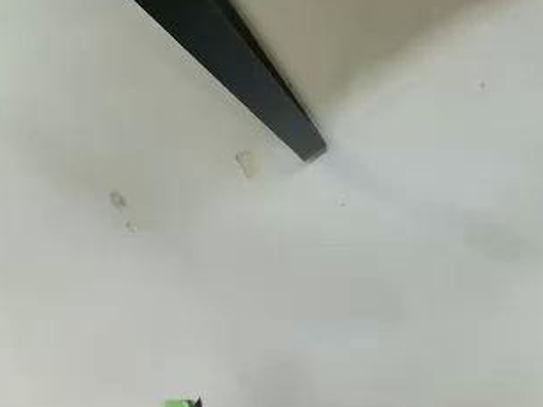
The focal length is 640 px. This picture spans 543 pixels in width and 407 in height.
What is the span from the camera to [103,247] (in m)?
0.27

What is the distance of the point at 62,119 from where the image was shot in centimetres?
29.0

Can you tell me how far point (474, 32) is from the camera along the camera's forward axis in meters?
0.24

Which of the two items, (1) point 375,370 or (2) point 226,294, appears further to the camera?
(2) point 226,294

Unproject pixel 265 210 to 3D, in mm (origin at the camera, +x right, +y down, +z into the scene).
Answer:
(-3, 3, 256)

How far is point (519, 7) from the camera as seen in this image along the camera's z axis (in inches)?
9.47

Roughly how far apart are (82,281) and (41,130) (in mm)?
75

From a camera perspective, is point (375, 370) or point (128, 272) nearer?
point (375, 370)

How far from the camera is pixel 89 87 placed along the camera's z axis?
0.29 metres

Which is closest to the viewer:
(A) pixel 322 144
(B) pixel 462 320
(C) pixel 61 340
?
(B) pixel 462 320

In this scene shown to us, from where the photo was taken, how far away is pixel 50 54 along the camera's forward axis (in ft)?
0.98

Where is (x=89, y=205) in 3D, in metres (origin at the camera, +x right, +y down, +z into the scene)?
(-0.081, 0.001, 0.279)

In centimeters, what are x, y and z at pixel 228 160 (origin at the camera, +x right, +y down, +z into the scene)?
(-1.8, -1.7, 26.3)

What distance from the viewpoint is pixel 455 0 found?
0.815 feet

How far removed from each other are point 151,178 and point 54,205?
0.05 meters

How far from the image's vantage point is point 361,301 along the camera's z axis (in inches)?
9.46

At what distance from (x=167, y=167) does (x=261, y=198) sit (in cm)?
4.4

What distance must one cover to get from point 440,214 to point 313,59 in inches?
3.24

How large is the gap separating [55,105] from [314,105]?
0.12m

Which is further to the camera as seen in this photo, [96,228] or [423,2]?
[96,228]

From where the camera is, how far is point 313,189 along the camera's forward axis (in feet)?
0.83

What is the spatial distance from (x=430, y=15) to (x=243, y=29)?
0.259 feet

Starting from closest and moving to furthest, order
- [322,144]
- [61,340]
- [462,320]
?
[462,320], [322,144], [61,340]
